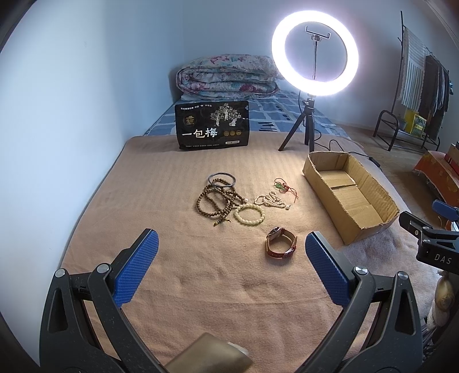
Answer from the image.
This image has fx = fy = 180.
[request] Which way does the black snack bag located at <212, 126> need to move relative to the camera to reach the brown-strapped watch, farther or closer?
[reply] closer
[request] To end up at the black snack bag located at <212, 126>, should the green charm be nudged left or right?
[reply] left
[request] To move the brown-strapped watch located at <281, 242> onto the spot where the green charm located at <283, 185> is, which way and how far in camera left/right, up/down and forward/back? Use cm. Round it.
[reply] right 4 cm, up 11 cm, forward 13 cm
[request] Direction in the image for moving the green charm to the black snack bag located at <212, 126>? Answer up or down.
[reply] up
